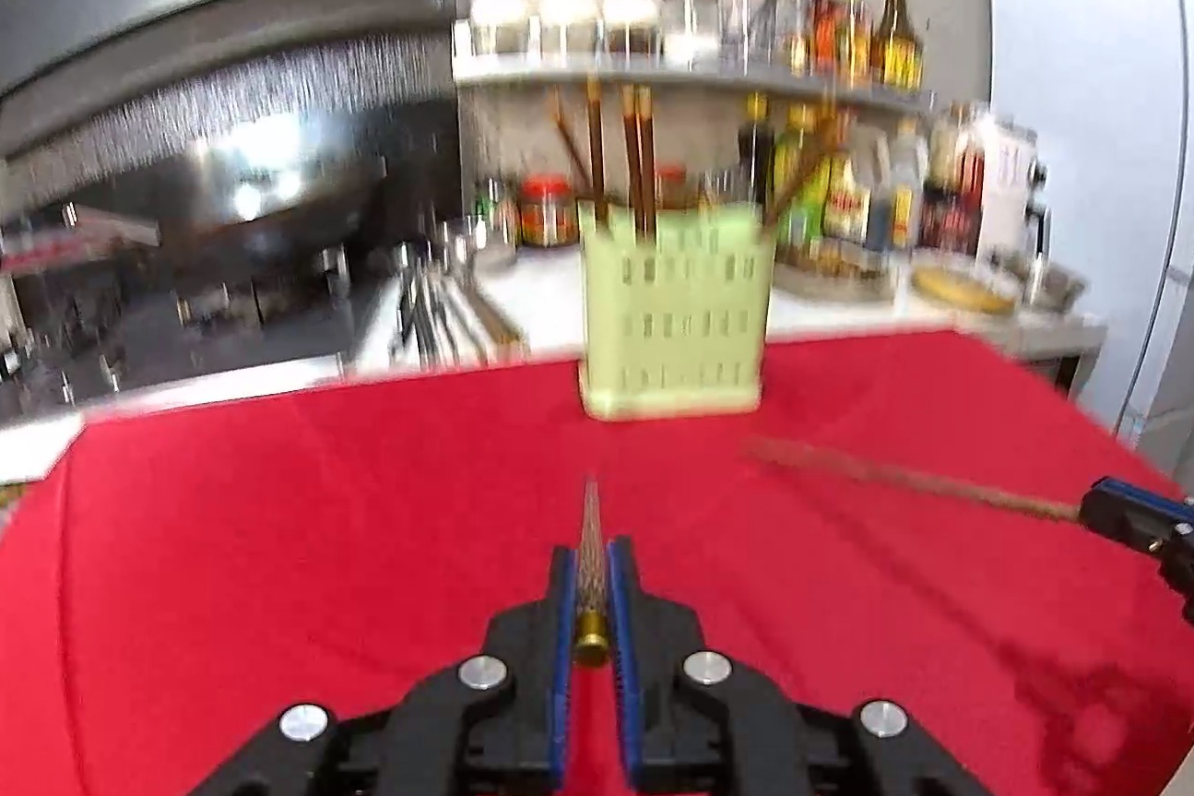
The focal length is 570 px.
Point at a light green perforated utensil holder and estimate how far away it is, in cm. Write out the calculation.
Location: (676, 313)
Edges: (585, 313), (766, 313)
Apparent span = 766 - 585 = 181 px
Physical span ≈ 13.2 cm
Distance = focal length · physical span / apparent span = 570 · 13.2 / 181 = 41.6 cm
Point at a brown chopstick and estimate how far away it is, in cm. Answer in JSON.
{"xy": [794, 455], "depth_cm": 36.7}
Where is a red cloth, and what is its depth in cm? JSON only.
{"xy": [215, 567], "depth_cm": 27.5}
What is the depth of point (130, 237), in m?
0.40
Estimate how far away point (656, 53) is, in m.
0.68
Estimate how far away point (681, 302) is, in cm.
38.5
